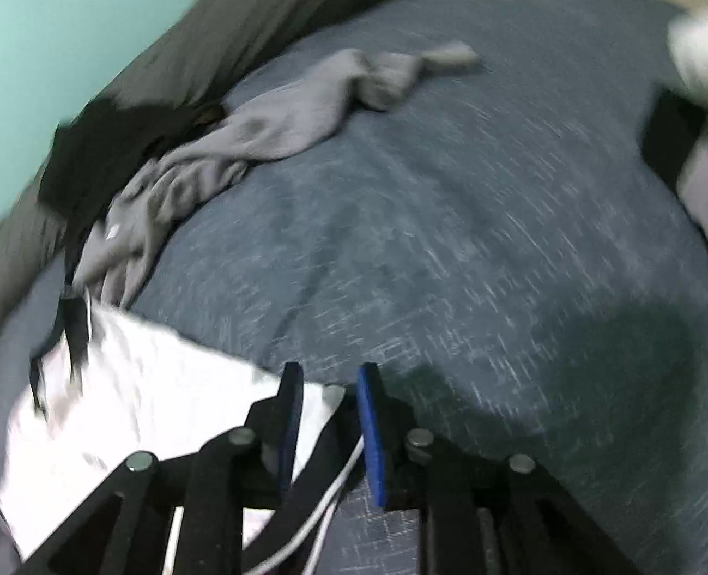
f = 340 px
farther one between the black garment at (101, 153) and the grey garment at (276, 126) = black garment
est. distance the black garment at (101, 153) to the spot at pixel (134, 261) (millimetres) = 331
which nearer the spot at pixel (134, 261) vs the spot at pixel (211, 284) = spot at pixel (211, 284)
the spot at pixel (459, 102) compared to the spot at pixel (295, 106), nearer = spot at pixel (459, 102)
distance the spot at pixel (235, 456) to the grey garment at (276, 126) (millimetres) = 315
